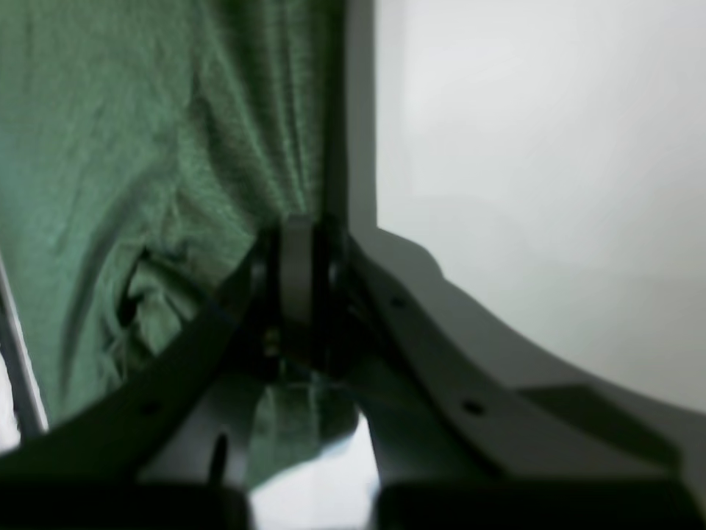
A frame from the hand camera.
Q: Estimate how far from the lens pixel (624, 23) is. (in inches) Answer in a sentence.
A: The z-distance from the camera to pixel (624, 23) is 3.0 inches.
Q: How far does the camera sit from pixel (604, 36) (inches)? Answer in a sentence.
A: From the viewpoint of this photo, pixel (604, 36) is 3.1 inches away.
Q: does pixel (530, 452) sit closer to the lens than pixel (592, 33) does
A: yes
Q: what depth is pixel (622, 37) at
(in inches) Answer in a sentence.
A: Pixel (622, 37) is at a depth of 3.0 inches.
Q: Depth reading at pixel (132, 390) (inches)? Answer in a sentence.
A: The range from the camera to pixel (132, 390) is 2.4 inches.
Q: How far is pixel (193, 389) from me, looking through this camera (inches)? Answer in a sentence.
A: The distance between the lens and pixel (193, 389) is 2.4 inches.
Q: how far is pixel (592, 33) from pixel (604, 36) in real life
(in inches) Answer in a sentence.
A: Measured in 3D, the distance from pixel (604, 36) to pixel (592, 33) is 0.1 inches.
